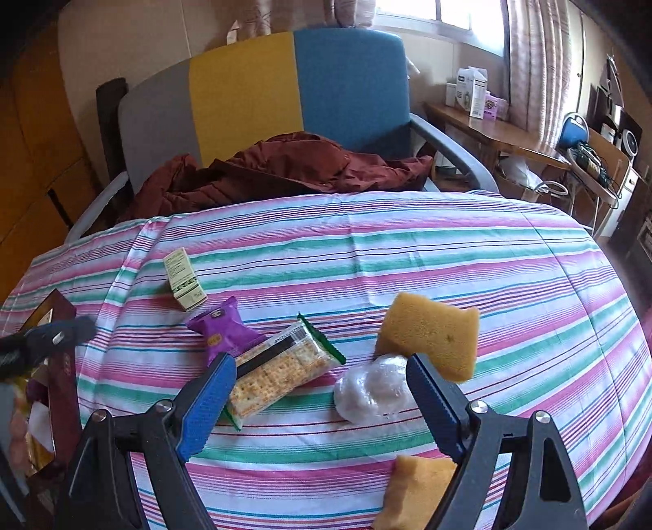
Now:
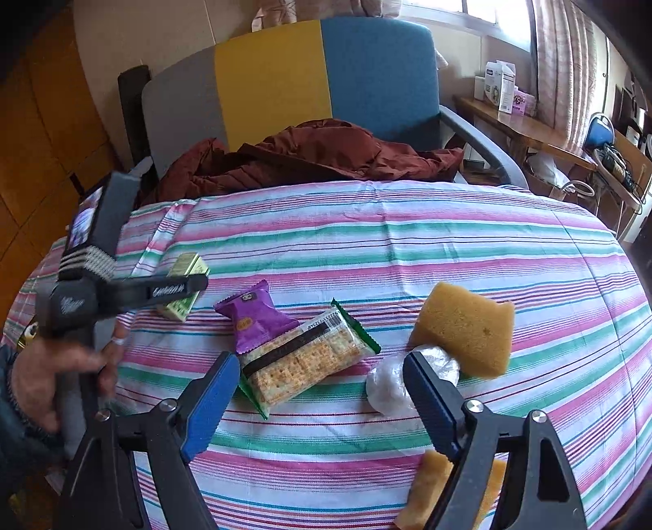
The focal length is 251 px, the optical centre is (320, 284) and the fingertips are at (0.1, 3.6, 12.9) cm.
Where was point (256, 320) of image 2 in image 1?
[225, 336]
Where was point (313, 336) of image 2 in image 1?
[279, 349]
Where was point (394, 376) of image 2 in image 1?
[359, 386]
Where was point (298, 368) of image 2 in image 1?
[267, 381]
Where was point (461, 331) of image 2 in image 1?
[424, 339]
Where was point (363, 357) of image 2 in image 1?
[330, 368]
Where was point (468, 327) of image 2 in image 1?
[430, 335]
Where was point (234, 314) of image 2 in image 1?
[205, 331]
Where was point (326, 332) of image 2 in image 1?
[292, 345]
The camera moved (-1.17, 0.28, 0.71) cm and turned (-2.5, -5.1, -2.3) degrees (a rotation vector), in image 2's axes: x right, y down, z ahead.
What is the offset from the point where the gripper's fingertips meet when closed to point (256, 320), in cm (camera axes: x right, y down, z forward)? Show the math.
Same point in image 1: (225, 336)
Lens distortion: small
With the camera's turn undone = (225, 336) rotated by (2.5, 5.1, 2.3) degrees = (249, 320)
Parallax in x = 249 − 256 = -7 px, too small to triangulate
Depth by eye ≈ 20.1 cm
Right of the camera ≈ -5.3 cm
Down from the camera ≈ 2.9 cm
From the fingertips = (right, down, depth) − fingertips = (-5.3, 2.9, 20.1) − (0.1, 3.6, 12.9) = (-5.4, -0.7, 7.2) cm
Would closing now pinch that exact spot? no
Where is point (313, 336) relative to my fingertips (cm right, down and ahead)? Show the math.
Same point in image 1: (279, 349)
Lens distortion: too large to triangulate
Depth by eye ≈ 19.6 cm
Right of the camera = (x − centre x) × depth / focal length = (313 − 320) × 19.6 / 251 = -0.5 cm
Down from the camera = (y − centre y) × depth / focal length = (336 − 284) × 19.6 / 251 = 4.1 cm
From the fingertips = (right, down, depth) − fingertips = (-0.5, 4.1, 19.6) − (0.1, 3.6, 12.9) = (-0.6, 0.5, 6.7) cm
Would closing now pinch that exact spot? no
